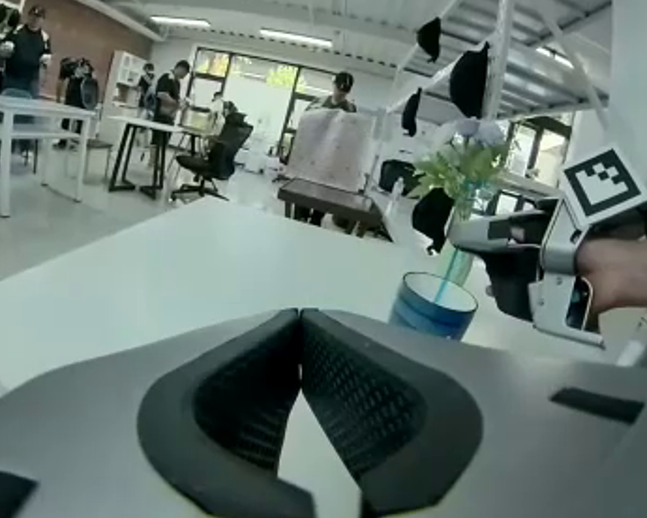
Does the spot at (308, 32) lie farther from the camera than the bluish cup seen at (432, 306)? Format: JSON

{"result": true}

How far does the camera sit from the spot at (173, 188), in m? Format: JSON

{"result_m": 3.13}

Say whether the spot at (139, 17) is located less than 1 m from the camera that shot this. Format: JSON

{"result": false}

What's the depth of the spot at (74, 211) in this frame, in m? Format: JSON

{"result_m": 1.86}

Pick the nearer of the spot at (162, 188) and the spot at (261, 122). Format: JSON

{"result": "spot at (162, 188)"}

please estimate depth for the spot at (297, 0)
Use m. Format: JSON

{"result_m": 3.05}

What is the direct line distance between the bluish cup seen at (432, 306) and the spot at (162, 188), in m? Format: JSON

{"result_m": 3.49}

